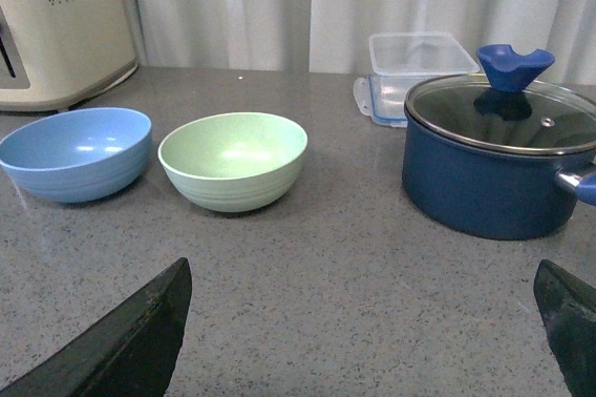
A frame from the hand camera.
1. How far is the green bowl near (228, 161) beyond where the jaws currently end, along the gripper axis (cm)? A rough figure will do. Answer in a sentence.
Measured along the approach axis, the fingertips are short of the green bowl near (228, 161) by 30 cm.
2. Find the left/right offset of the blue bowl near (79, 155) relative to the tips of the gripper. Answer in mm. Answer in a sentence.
Measured sideways from the fingers, the position of the blue bowl near (79, 155) is 261 mm to the left.
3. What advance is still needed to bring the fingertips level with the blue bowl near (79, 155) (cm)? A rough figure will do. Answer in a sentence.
Along where the gripper points, the separation between its tips and the blue bowl near (79, 155) is 31 cm.
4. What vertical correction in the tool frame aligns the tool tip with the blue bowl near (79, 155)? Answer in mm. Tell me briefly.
Go 129 mm down.
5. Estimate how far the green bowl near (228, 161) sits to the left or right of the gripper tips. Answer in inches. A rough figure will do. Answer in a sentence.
Lining my fingers up with the green bowl near (228, 161) takes a sideways move of 4 in to the left.
